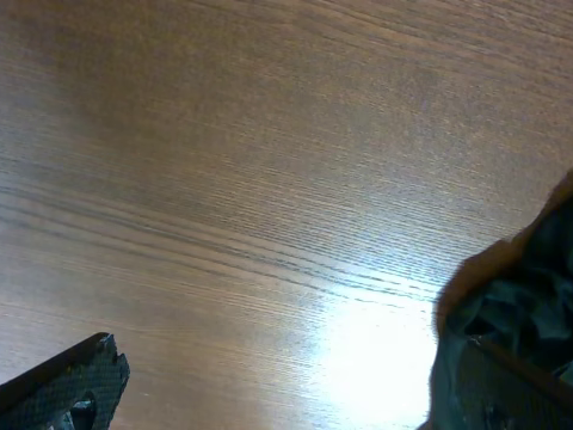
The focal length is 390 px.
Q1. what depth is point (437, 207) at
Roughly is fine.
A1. ~267 mm.

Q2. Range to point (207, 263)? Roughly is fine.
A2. ~281 mm.

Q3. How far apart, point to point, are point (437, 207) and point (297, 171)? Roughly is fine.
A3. ~100 mm.

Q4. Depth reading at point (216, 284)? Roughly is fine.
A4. ~287 mm.

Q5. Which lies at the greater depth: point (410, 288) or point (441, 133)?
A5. Point (410, 288).

